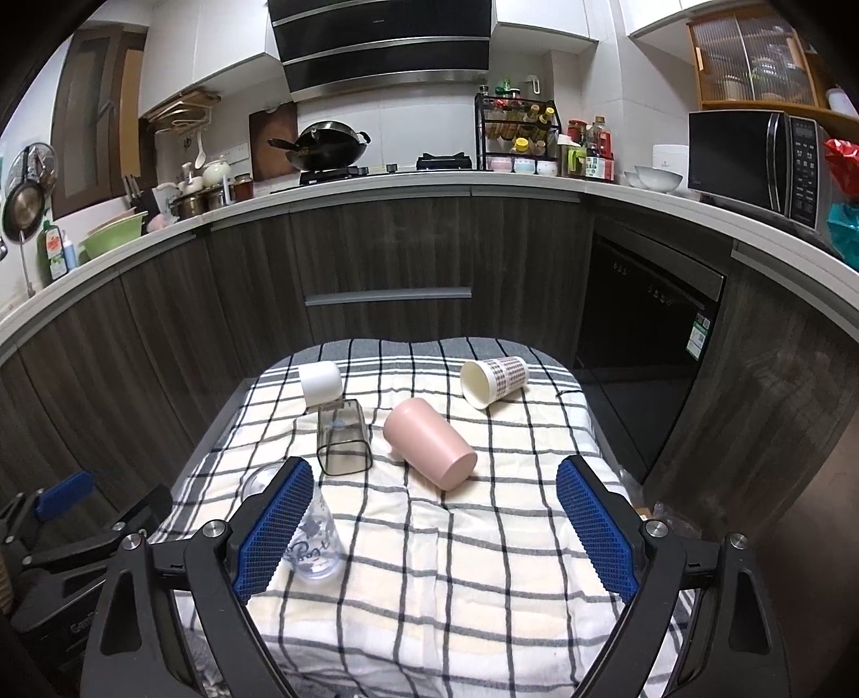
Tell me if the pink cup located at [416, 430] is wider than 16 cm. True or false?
False.
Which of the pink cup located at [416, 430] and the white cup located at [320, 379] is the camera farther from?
The white cup.
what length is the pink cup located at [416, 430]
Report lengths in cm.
Approx. 12.0 cm.
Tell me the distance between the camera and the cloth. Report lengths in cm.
Approx. 26.7 cm.
